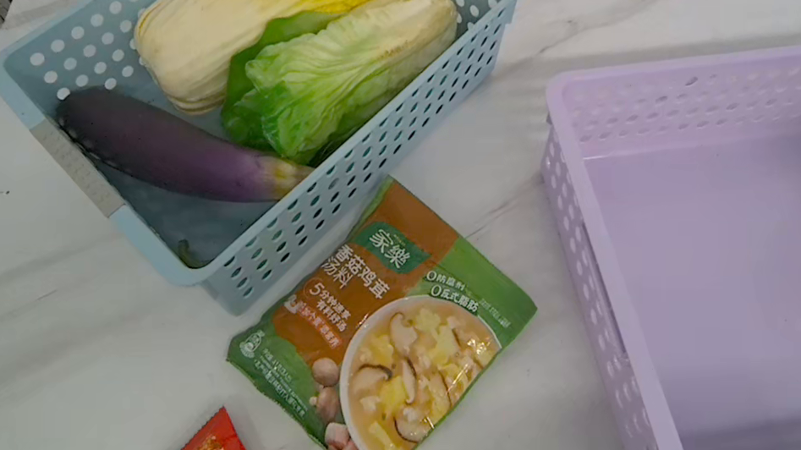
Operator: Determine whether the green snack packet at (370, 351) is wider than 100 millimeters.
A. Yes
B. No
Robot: A. Yes
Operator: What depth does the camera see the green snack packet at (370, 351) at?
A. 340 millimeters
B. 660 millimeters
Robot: A. 340 millimeters
